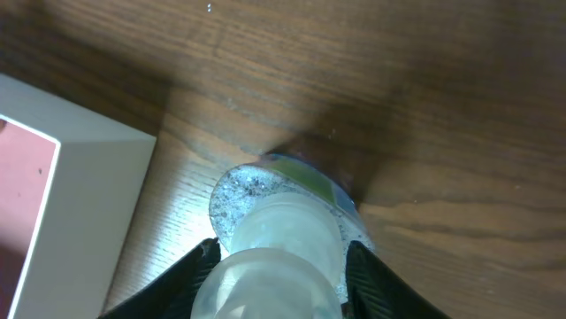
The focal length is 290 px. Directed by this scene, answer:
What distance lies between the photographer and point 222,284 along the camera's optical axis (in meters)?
0.067

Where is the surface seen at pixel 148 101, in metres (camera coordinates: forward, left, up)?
(0.235, 0.109, 0.047)

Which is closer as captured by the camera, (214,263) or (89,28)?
(214,263)

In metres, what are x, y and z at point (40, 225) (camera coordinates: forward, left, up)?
(0.150, 0.127, -0.036)

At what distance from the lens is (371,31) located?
210mm

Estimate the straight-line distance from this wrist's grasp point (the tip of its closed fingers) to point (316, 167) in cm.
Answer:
13.4

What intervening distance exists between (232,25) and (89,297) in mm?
240

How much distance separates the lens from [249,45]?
0.727 feet

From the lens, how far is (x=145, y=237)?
0.805ft

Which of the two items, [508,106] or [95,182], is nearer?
[95,182]

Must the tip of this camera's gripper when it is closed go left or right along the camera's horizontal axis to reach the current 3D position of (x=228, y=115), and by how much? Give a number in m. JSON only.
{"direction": "left", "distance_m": 0.041}

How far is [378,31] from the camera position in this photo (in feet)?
0.687

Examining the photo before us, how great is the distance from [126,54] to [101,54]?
2.3 cm

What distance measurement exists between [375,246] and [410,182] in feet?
0.184

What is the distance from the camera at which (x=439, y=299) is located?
0.219 m

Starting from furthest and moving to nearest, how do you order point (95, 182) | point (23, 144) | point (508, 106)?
point (23, 144) > point (508, 106) > point (95, 182)

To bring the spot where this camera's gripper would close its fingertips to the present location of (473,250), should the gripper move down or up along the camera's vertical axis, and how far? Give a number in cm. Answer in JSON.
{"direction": "down", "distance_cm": 3.4}

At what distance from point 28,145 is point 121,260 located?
0.130 meters

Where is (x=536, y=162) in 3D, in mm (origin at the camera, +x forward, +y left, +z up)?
(203, -183, -3)

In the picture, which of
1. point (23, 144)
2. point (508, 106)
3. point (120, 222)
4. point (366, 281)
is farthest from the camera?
point (23, 144)

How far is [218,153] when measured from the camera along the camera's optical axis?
0.231m

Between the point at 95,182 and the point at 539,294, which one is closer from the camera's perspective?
the point at 95,182

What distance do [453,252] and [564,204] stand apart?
3.25 inches

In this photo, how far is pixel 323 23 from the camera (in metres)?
0.214

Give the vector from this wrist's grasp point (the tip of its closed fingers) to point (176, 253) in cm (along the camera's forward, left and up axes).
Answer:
(14.8, 8.8, -4.6)

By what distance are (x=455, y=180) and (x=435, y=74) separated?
0.258ft

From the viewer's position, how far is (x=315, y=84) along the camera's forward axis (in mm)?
218
